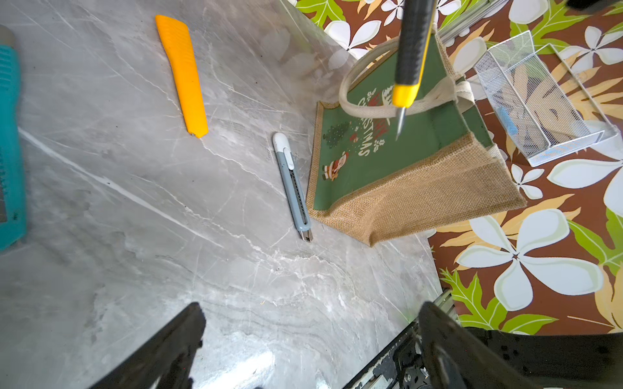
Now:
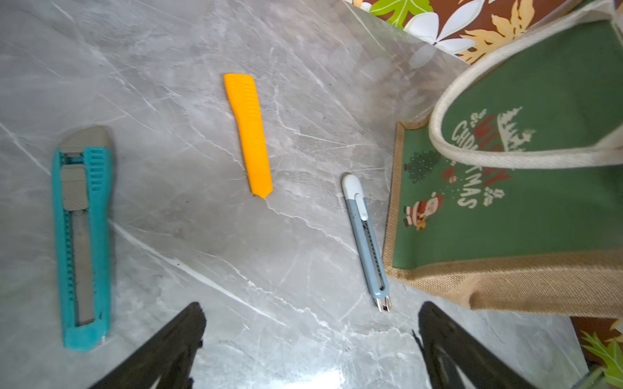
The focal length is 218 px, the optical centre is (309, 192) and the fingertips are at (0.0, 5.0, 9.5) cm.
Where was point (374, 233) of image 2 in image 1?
[299, 182]
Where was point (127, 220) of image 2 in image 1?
[42, 132]
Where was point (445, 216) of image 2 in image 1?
[350, 164]
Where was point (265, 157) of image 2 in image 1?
[200, 102]
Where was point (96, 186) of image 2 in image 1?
[4, 85]
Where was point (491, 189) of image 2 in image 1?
[378, 140]
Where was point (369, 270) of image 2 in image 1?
[295, 209]
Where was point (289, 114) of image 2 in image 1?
[223, 71]
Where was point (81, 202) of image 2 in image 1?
out of view
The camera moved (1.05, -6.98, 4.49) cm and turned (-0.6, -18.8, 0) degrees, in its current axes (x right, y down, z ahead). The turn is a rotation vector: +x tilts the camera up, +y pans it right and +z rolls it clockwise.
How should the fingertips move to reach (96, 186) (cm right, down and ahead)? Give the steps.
In image 1: (4, 85)
Lens distortion: small, but non-square pixels can throw off triangulation
Depth ≈ 17.4 cm
Right of the camera = (x - centre x) × depth / focal length = (96 - 309) × 17.4 / 218 = -17.0 cm
Down from the camera = (y - centre y) × depth / focal length = (186 - 192) × 17.4 / 218 = -0.5 cm
Offset = (right, down, depth) - fingertips = (-17.0, -0.5, 17.4) - (0.0, 5.0, 9.5) = (-17.0, -5.5, 7.9) cm
Between the fingers? no
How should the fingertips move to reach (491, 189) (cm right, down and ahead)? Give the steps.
In image 1: (378, 140)
Lens distortion: small, but non-square pixels can throw off triangulation
Depth ≈ 20.9 cm
Right of the camera = (x - centre x) × depth / focal length = (491 - 309) × 20.9 / 218 = 17.4 cm
Down from the camera = (y - centre y) × depth / focal length = (189 - 192) × 20.9 / 218 = -0.3 cm
Offset = (right, down, depth) - fingertips = (17.4, -0.3, 20.9) - (0.0, 5.0, 9.5) = (17.4, -5.3, 11.4) cm
Between the fingers? no
